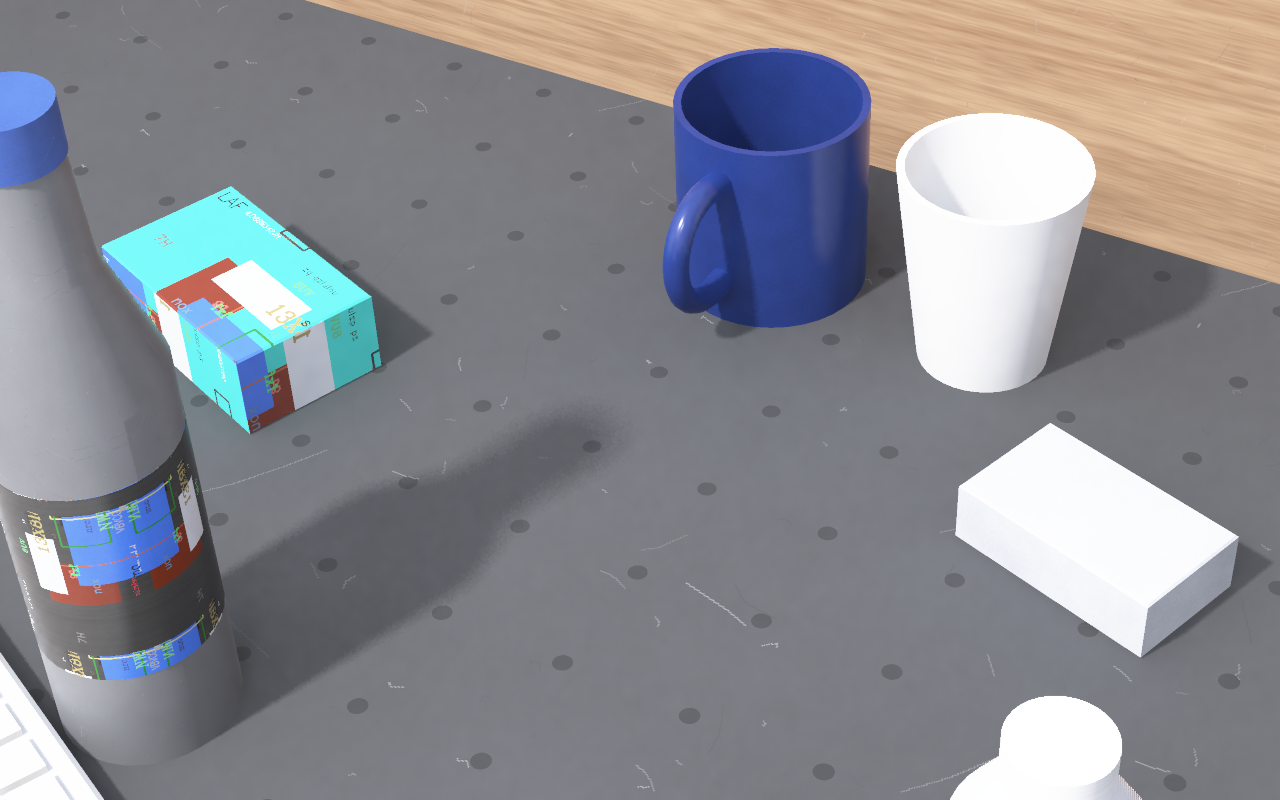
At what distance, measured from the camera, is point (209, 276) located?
87.1cm

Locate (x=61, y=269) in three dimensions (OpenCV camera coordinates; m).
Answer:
(-0.158, -0.036, 0.625)

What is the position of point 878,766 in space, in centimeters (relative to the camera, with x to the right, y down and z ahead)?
(7.5, 11.5, 71.9)

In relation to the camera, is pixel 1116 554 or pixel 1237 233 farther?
pixel 1237 233

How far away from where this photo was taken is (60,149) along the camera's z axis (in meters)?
0.610

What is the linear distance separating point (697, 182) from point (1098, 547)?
0.671ft

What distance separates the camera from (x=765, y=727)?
0.733m

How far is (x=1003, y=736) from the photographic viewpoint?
0.574 metres

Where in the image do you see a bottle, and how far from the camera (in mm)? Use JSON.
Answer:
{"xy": [100, 472], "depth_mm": 653}

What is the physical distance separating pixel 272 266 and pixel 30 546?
8.86 inches

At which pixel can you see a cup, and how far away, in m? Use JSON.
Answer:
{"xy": [990, 266], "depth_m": 0.808}

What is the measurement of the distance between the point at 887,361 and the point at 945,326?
40 mm

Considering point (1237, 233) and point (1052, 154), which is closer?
point (1052, 154)

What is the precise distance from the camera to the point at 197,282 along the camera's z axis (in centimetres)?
86.9

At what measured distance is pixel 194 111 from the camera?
1.025 metres

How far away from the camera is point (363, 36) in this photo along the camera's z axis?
3.508 ft

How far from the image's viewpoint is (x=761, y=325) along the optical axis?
0.890 meters

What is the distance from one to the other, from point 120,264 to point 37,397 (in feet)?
0.827
